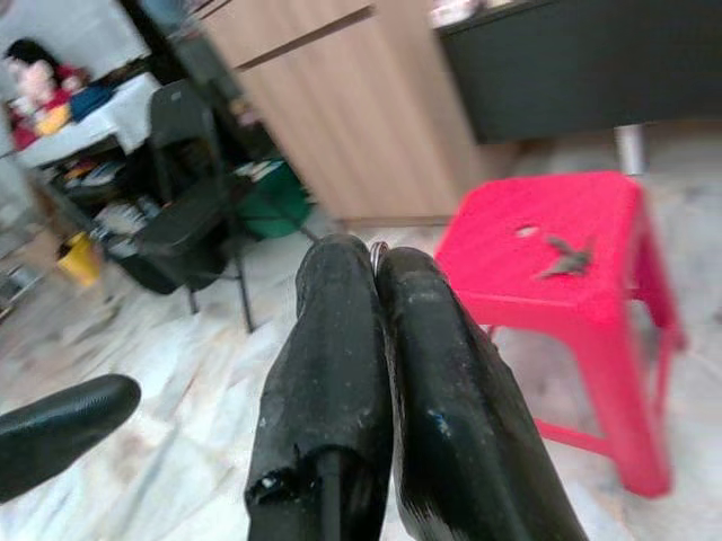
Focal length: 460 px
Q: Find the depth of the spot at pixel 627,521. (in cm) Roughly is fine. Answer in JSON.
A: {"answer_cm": 75}
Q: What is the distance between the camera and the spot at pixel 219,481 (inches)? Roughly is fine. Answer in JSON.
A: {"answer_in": 43}
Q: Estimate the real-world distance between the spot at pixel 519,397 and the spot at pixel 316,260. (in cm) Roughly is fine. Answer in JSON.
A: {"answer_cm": 4}
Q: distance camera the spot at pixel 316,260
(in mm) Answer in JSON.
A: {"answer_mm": 83}
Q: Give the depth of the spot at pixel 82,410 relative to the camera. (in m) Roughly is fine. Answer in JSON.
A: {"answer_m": 0.17}
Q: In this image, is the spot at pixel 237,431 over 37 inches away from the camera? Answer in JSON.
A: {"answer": true}
